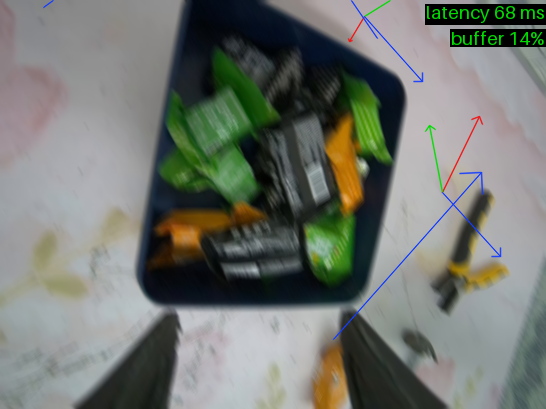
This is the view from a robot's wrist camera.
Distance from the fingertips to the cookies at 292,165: 4 inches.
